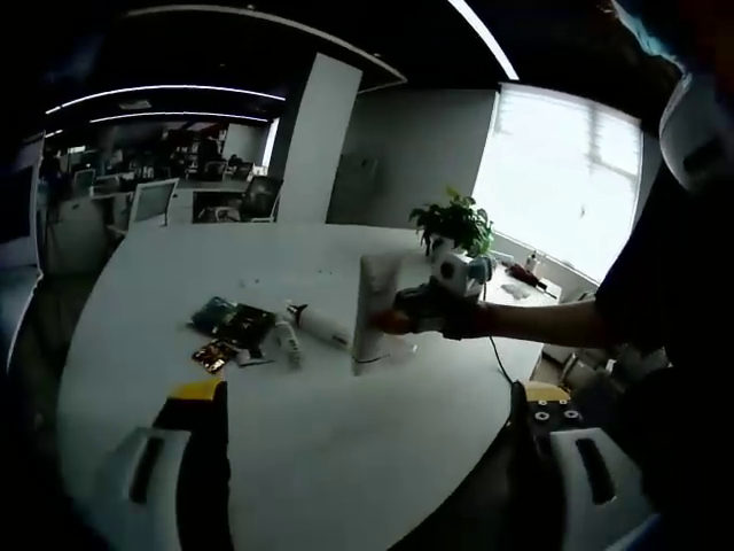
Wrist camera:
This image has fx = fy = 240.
* **camera depth of the table @ x=309, y=435:** 0.8 feet
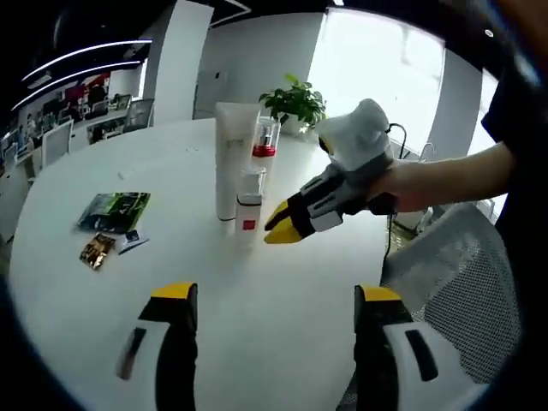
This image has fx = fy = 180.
* **camera depth of the potted plant @ x=296, y=99:** 2.8 feet
